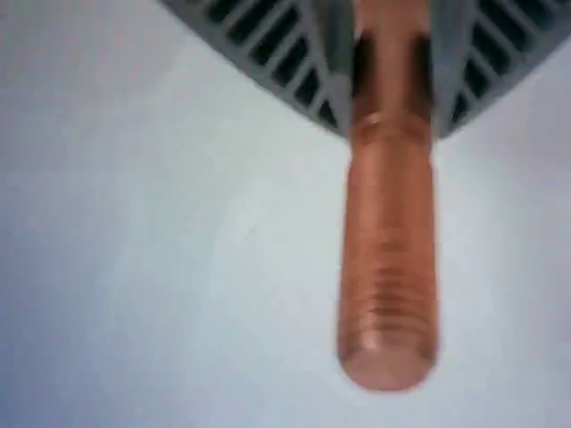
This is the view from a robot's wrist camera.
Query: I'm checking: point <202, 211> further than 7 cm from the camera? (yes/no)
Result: Yes
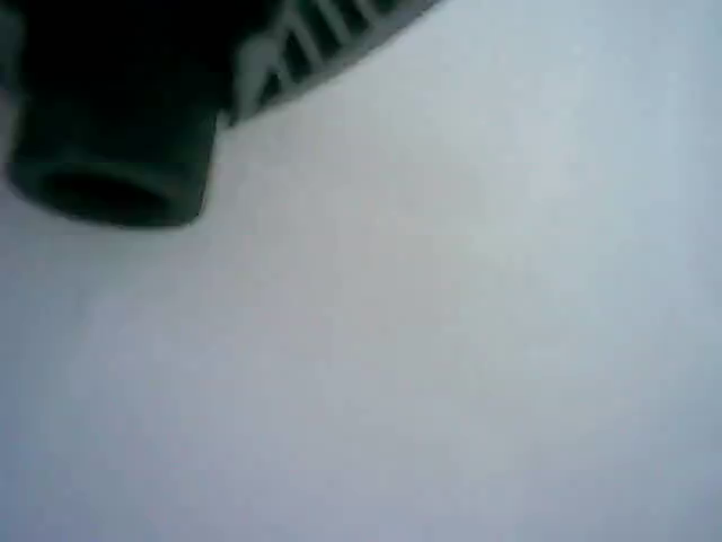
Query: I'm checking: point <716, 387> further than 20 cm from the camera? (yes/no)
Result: No
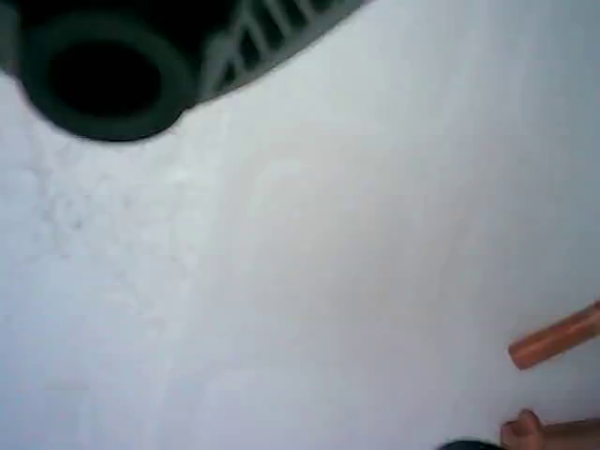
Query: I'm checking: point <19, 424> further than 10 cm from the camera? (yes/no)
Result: Yes
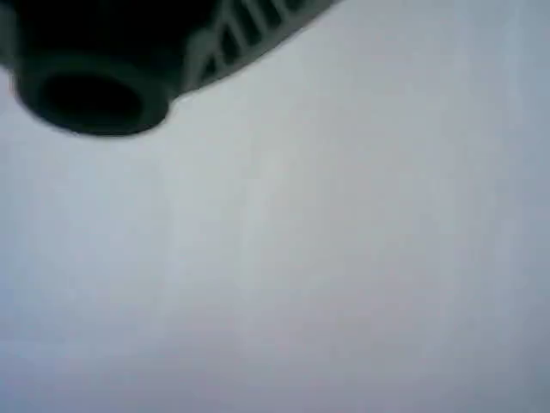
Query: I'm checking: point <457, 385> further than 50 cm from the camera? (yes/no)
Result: No
